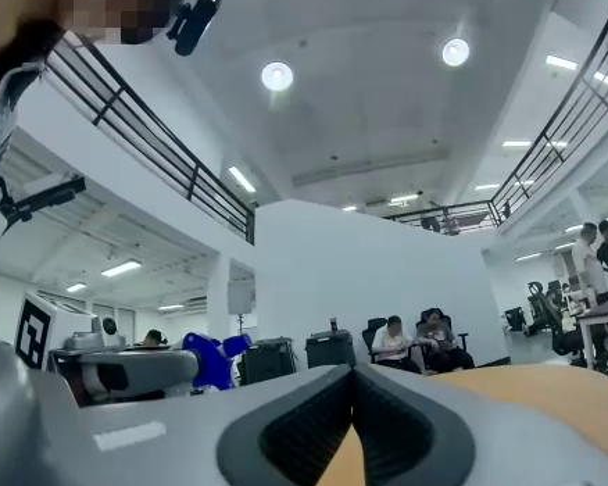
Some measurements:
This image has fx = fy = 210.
1. What distance separates pixel (268, 113) from the camera (meters)? Reply in plain English.
Roughly 3.44 metres from the viewpoint.
2. Distance of pixel (268, 113) relative to pixel (288, 365) (meters)? Reply in plain English.
It comes to 3.78 metres.
3. what is distance between pixel (160, 271) and pixel (526, 208)
[meters] Reply in plain English.
Estimated: 5.74 metres.
4. How far away does pixel (324, 283) sit from the point where this was shot (meters)? Reply in plain English.
Somewhere near 2.65 metres.
5. which one is more distant pixel (160, 271) or pixel (288, 365)
Reply in plain English.
My answer is pixel (160, 271).
